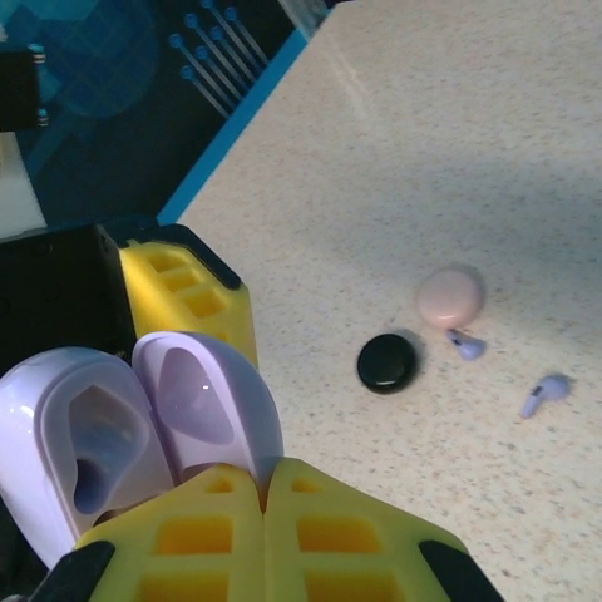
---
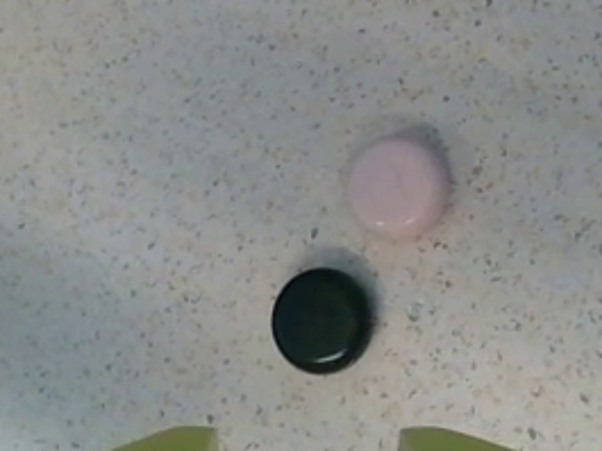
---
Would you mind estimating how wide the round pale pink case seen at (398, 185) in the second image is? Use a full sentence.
From the image, the width of the round pale pink case seen at (398, 185) in the second image is estimated at 50 millimetres.
